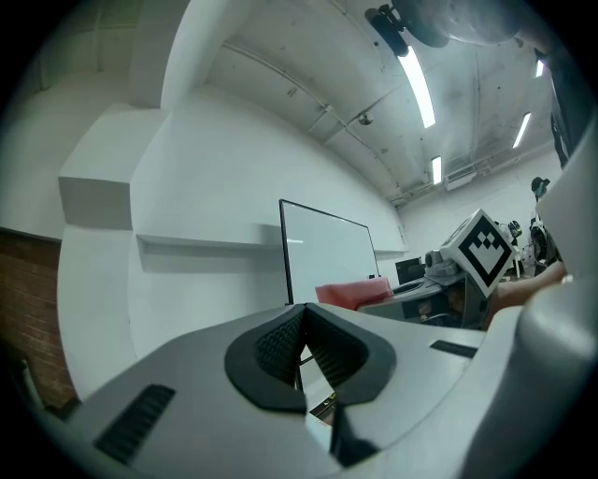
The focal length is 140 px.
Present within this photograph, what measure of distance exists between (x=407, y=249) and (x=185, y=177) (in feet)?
17.394

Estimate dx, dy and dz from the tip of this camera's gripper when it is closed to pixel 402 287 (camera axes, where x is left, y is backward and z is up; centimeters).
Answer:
(-13.7, -6.0, -2.0)

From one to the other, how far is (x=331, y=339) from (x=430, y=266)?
0.572 ft

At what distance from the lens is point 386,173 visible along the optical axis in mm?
2829

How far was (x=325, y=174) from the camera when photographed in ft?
5.471

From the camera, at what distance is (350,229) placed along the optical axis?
4.214 feet

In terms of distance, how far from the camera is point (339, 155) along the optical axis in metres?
2.285

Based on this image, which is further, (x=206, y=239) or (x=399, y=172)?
(x=399, y=172)

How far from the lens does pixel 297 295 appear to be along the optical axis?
686mm

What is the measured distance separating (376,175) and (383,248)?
69.30 inches

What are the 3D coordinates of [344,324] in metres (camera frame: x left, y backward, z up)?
(-0.026, -0.074, -0.052)

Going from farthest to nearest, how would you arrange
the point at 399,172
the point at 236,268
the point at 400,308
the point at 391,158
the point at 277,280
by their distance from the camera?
the point at 399,172 → the point at 391,158 → the point at 277,280 → the point at 236,268 → the point at 400,308

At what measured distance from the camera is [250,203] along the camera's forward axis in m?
0.840

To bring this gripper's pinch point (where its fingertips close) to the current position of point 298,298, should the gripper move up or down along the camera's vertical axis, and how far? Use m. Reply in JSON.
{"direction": "down", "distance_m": 0.265}

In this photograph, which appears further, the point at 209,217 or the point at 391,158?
the point at 391,158

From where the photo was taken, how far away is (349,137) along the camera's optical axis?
75.59 inches

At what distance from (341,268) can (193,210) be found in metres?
0.995

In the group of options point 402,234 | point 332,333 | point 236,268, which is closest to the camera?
point 332,333

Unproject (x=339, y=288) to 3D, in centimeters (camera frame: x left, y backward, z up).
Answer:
(-5.1, -17.5, -6.9)

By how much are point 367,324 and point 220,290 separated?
84.7 centimetres

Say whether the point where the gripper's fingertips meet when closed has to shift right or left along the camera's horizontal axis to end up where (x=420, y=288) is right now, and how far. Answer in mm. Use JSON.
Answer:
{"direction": "right", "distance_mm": 128}

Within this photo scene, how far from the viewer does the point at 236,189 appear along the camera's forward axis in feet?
2.633

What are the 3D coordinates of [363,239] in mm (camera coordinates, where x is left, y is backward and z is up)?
(-666, -1414, -38)

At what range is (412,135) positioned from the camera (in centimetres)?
192.8

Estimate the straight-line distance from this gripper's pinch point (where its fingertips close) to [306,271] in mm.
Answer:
676

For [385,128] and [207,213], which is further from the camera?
[385,128]

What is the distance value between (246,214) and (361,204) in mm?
1934
